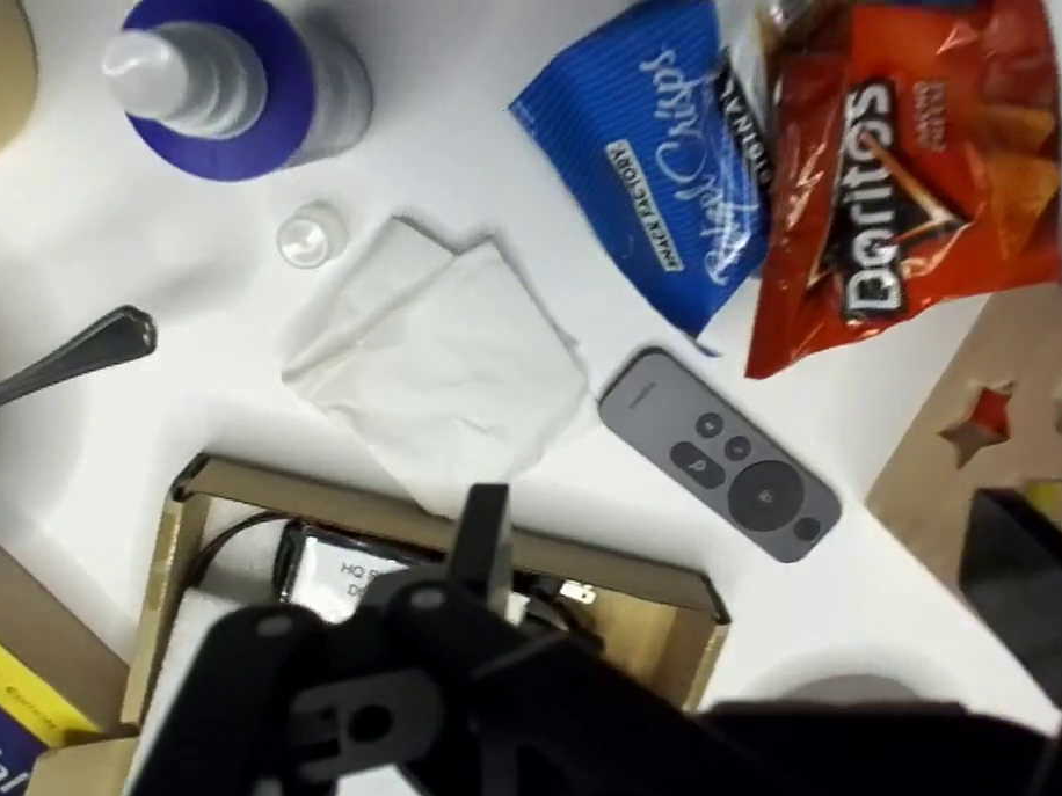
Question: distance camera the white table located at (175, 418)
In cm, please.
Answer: The camera is 39.9 cm from the white table located at (175, 418).

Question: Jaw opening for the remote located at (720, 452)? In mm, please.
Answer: roughly 47 mm

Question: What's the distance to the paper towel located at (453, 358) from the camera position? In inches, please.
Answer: Roughly 15.7 in.

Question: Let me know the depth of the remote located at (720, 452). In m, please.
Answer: Somewhere near 0.423 m.

